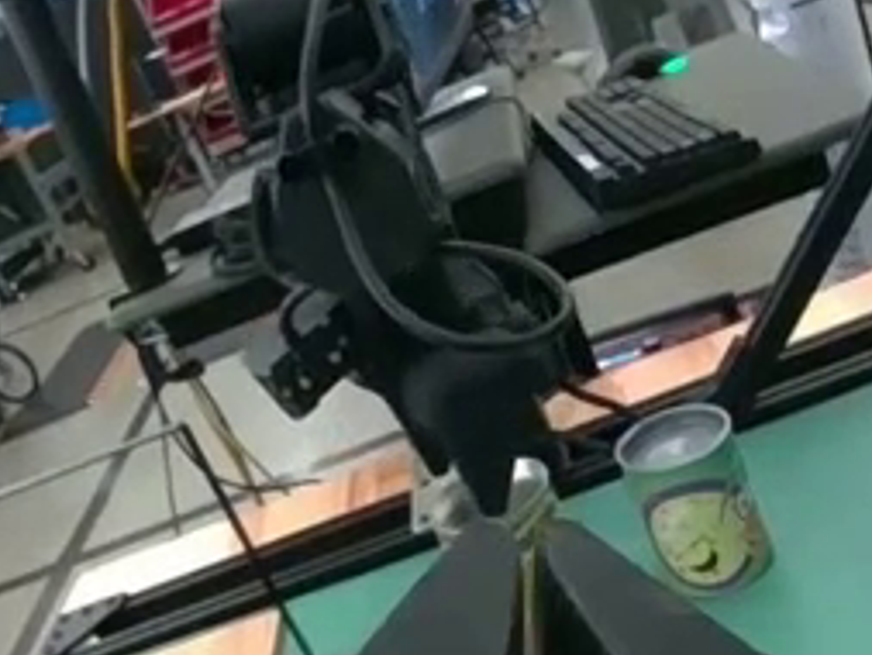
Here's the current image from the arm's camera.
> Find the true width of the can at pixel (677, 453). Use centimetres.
5.5 centimetres
